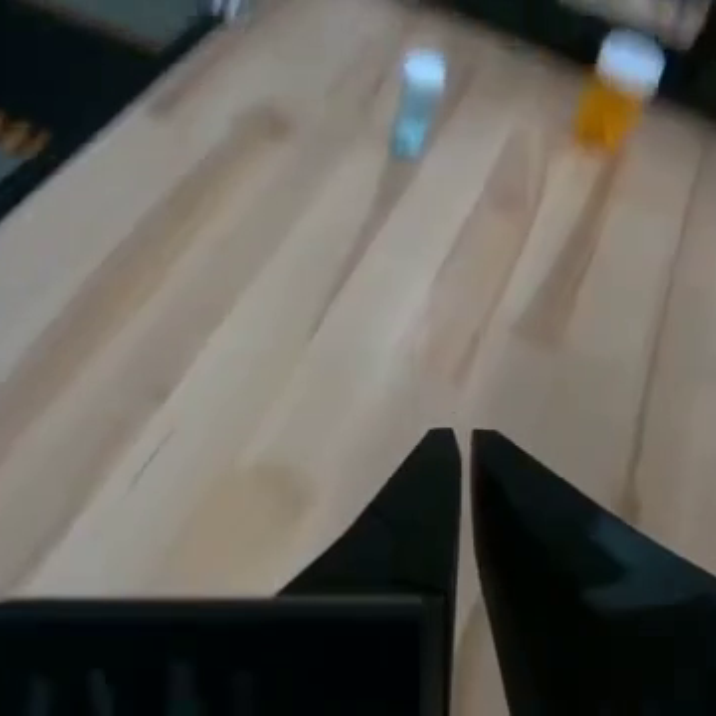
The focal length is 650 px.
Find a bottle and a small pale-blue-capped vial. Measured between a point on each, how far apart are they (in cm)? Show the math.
Bottle: pixel (621, 88), depth ≈ 45.0 cm
Small pale-blue-capped vial: pixel (422, 62), depth ≈ 41.5 cm
Offset in the image plane ≈ 13.9 cm
Depth offset = 45.0 - 41.5 = 3.5 cm
Distance = √(offset in the image plane² + depth offset²) = √(13.9² + 3.5²) = 14.3 cm
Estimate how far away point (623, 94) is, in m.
0.452
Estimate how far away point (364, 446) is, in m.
0.331
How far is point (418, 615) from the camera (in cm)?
3.6
